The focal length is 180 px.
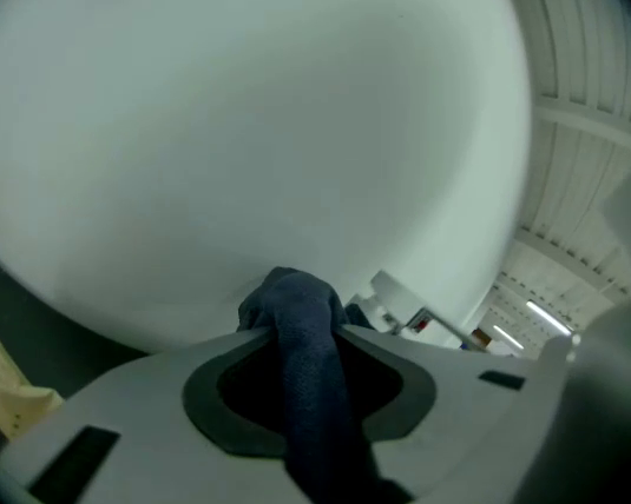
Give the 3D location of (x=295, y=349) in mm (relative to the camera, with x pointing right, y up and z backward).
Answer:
(-9, -48, -82)

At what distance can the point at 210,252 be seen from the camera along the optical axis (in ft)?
0.355

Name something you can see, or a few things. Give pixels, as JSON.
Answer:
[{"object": "faucet", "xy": [393, 294]}, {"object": "cloth", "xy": [310, 395]}]

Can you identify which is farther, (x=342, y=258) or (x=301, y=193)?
(x=342, y=258)

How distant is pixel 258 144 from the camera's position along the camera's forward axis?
0.293 ft

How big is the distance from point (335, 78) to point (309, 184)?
0.249 ft

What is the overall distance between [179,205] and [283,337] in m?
0.094

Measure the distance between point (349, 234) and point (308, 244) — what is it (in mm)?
42

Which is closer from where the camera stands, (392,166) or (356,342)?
(356,342)

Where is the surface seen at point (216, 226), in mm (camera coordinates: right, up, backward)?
(-63, 16, -102)

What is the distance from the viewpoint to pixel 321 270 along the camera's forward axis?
0.167m

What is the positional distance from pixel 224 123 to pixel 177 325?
0.159 meters

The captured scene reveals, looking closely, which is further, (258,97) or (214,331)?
(214,331)

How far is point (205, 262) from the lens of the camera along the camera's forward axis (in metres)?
0.110

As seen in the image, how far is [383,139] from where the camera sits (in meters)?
0.128

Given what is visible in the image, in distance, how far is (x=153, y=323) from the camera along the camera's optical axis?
0.111 m

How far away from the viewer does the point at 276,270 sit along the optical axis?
0.142 meters

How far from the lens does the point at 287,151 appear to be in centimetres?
9.9
